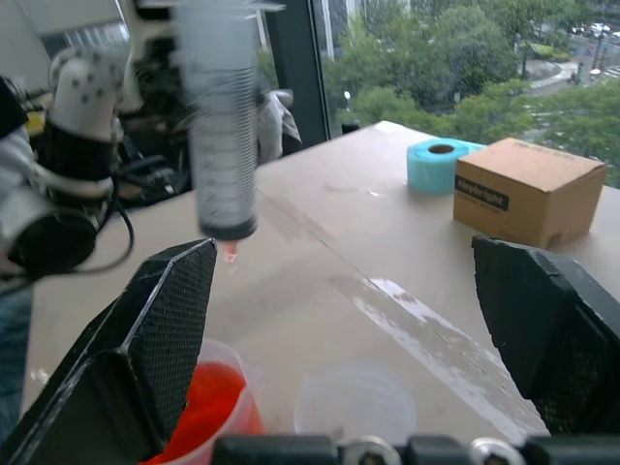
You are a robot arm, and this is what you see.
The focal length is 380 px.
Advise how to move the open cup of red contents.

Keep it upright and move slowly

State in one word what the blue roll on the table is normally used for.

Sticking

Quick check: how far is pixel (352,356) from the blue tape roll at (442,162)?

33.4 centimeters

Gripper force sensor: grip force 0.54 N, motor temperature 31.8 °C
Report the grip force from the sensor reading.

0.54 N

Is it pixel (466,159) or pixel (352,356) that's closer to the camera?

pixel (352,356)

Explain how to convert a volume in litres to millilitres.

Multiply the number of litres by 1,000 to get millilitres.

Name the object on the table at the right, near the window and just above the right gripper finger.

A brown cardboard box

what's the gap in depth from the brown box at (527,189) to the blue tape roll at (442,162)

15.8 centimeters

